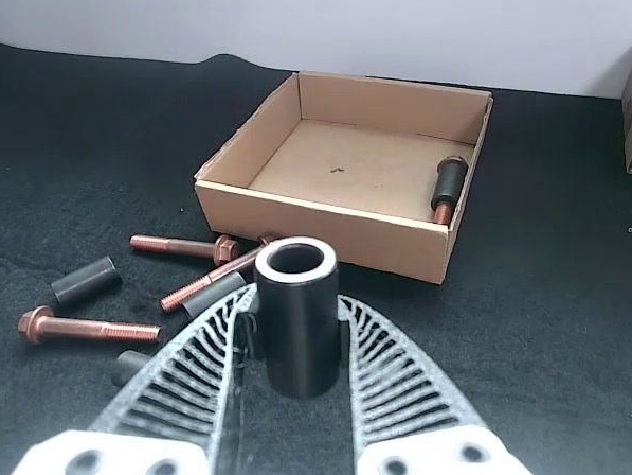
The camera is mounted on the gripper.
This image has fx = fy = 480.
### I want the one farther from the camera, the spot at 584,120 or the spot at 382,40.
spot at 382,40

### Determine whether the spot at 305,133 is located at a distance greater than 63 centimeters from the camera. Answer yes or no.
no

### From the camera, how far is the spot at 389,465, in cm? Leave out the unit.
7.7

